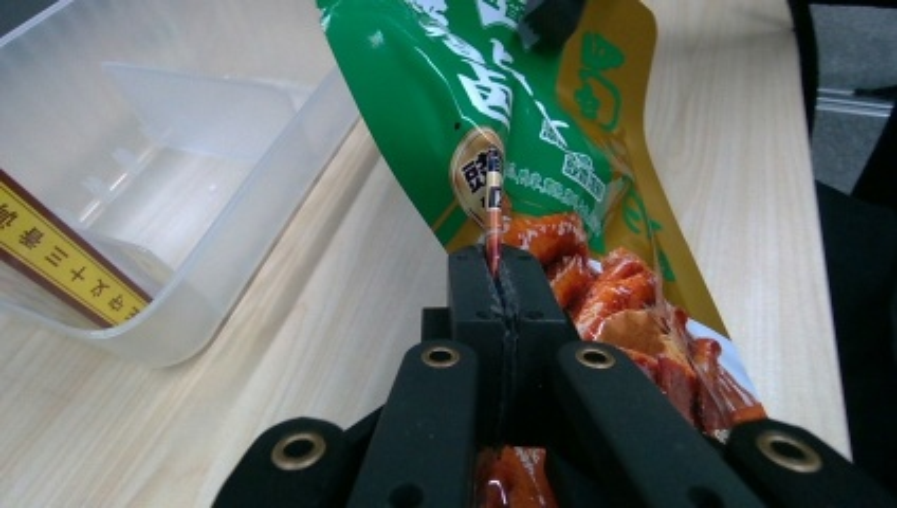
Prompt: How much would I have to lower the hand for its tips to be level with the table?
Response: 9.8cm

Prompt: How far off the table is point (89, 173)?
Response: 1.9cm

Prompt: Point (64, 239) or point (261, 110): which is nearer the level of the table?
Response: point (261, 110)

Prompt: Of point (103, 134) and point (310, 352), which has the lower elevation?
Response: point (310, 352)

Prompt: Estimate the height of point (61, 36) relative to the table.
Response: 8.0cm

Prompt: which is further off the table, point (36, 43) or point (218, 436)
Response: point (36, 43)

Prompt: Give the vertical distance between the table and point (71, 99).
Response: 5.4cm

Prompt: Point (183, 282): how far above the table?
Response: 4.7cm

